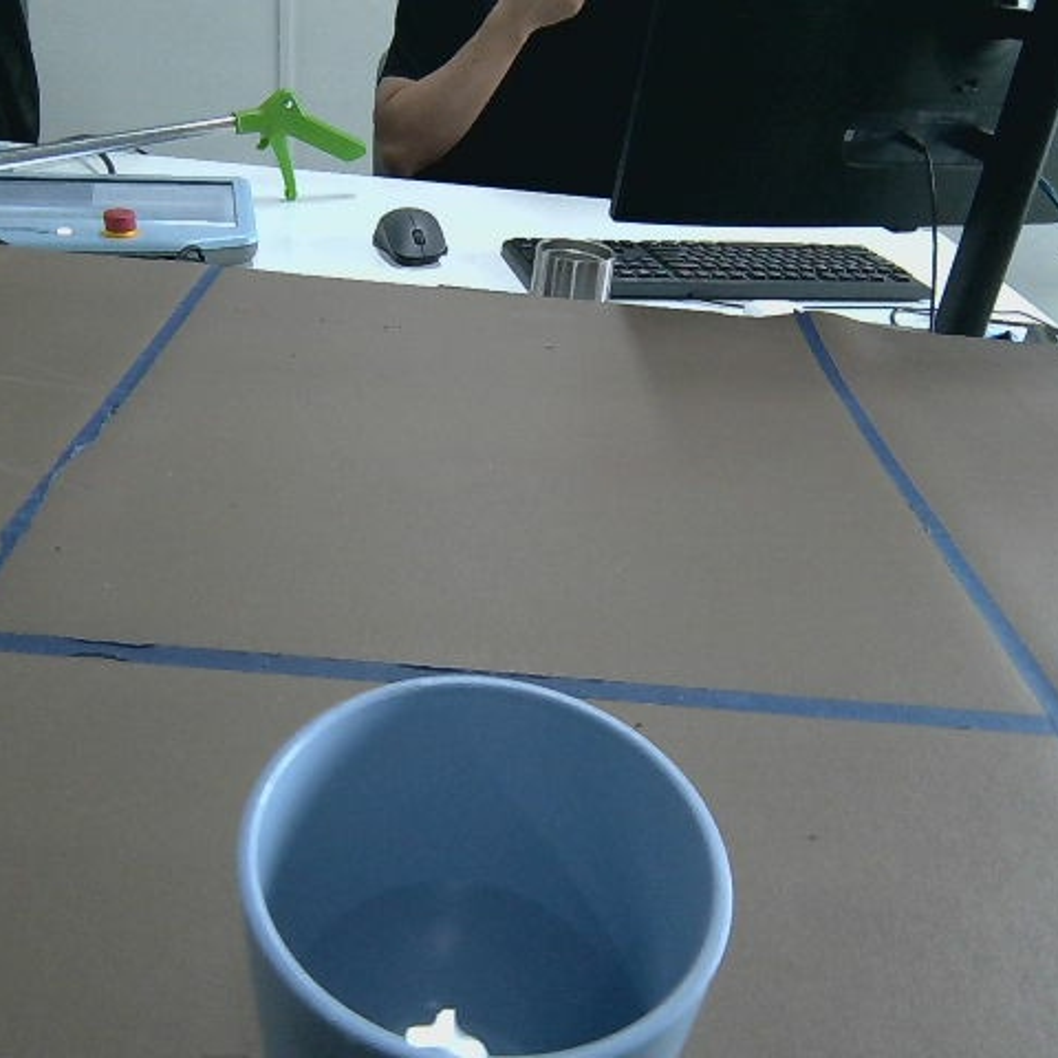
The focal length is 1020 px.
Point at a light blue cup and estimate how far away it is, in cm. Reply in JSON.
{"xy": [468, 849], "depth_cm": 21.1}
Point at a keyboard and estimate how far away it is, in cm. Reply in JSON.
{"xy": [684, 270], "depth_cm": 103.6}
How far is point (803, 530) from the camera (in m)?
0.464
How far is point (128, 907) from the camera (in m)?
0.267
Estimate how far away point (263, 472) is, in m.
0.465
